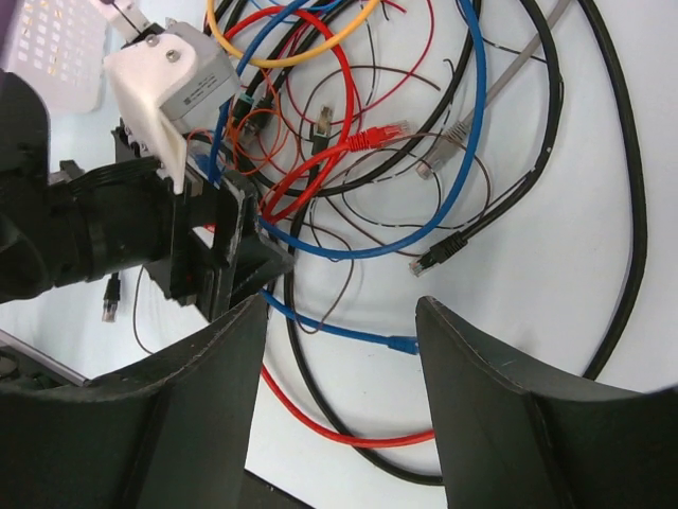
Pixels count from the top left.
Input: If I pad the canvas so the white perforated plastic basket at (57, 42) ends up centred, which side needs no padding, left or right?
Output: right
Input: Should a person facing the camera turn left to look at the white perforated plastic basket at (57, 42)?
Output: no
